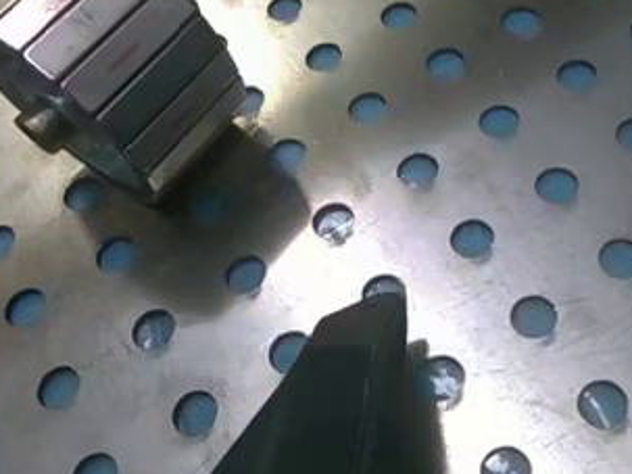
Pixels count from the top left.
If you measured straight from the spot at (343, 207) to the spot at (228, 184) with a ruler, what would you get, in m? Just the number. 0.020
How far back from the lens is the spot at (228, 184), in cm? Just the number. 13.7
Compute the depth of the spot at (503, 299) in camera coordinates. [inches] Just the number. 4.6
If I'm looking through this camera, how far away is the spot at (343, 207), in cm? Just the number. 13.0
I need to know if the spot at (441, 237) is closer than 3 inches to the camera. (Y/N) N
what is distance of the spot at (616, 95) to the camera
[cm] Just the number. 12.8
